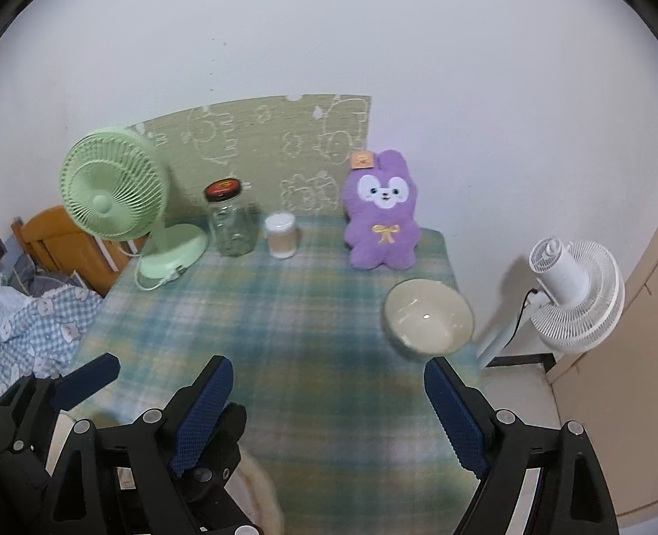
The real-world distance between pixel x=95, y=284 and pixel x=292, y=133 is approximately thirty-seven inches.
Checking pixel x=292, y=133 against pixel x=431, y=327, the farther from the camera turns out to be pixel x=292, y=133.
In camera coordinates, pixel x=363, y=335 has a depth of fifteen inches.
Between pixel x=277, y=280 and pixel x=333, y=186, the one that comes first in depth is pixel x=277, y=280.
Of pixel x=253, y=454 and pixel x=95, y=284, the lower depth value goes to pixel x=253, y=454.
